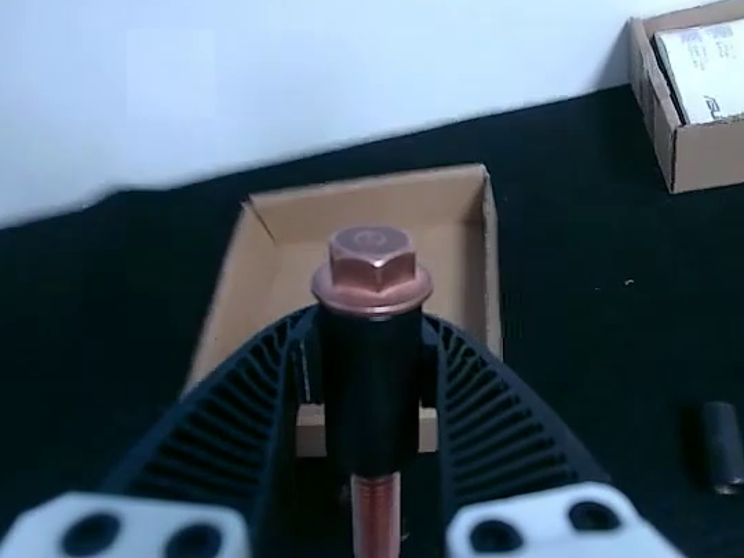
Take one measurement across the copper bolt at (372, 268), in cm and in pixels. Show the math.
Physical size ≈ 1.7 cm
Edges: (372, 226), (372, 316)
Size in pixels = 316 - 226 = 90 px
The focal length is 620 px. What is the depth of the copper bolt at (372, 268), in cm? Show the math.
Depth = focal length * physical size / size in pixels = 620 * 1.7 / 90 = 11.7 cm
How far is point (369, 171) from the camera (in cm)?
44.9
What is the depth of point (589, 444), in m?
0.286
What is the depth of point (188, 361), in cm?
38.3
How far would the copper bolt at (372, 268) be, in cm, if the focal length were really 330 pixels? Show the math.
Depth = focal length * physical size / size in pixels = 330 * 1.7 / 90 = 6.2 cm
